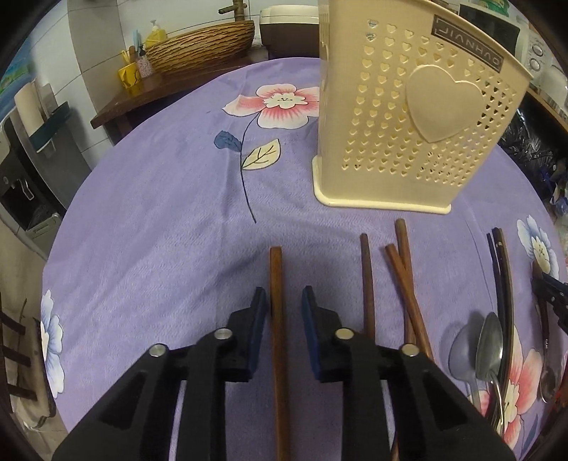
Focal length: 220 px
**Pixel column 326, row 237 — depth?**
14.8cm.

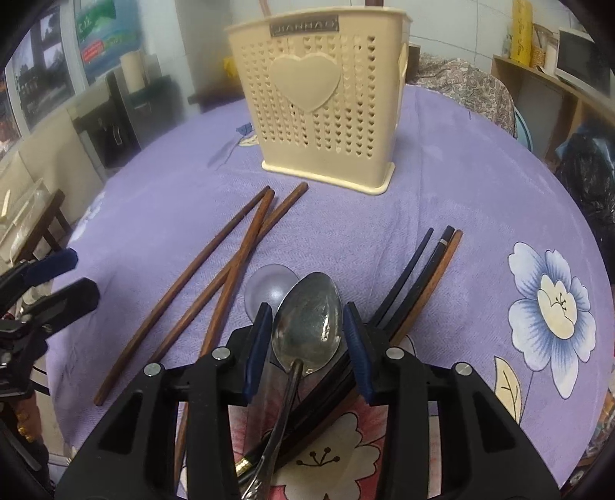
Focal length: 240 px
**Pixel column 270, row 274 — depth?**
14.2cm.

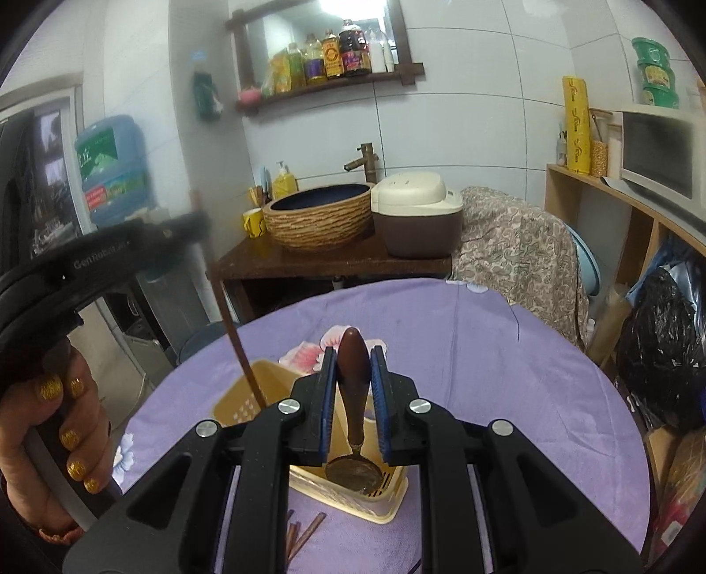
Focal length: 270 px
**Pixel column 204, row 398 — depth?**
36.1cm.

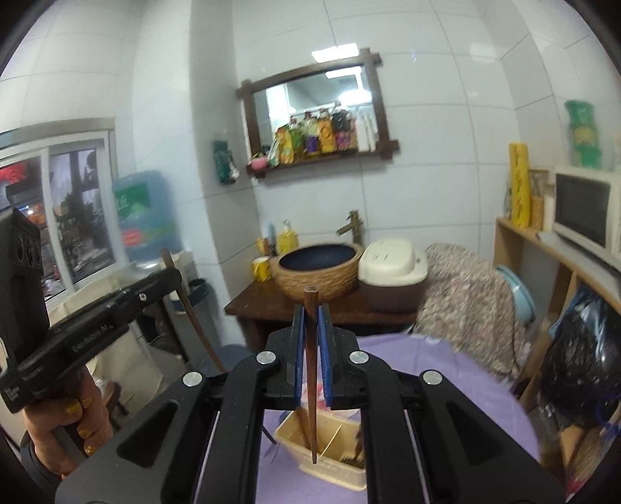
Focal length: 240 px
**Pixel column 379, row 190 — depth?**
108.1cm.

